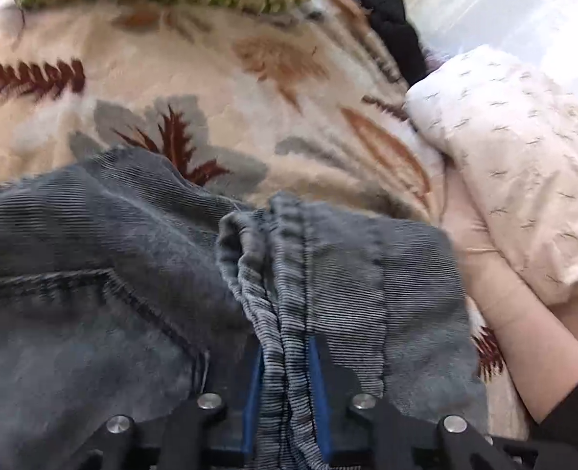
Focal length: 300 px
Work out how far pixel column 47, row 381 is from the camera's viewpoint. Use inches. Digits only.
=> 3.0
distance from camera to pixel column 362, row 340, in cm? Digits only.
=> 13.3
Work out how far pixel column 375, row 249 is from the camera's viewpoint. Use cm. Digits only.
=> 16.0
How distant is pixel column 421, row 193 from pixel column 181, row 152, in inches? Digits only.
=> 11.3
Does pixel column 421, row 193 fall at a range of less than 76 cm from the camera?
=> yes
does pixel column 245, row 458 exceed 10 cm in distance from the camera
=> no
